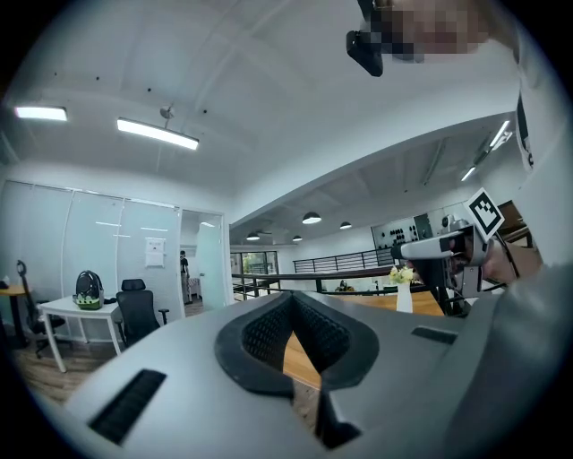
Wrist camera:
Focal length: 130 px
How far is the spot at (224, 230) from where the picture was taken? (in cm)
approximately 286.7 cm
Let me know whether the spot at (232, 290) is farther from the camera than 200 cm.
yep
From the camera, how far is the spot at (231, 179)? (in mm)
approximately 3224 mm
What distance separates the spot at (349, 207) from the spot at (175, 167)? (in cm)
approximately 697.2 cm
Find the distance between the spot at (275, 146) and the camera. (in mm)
approximately 2190 mm
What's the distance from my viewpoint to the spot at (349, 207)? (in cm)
approximately 648.5 cm
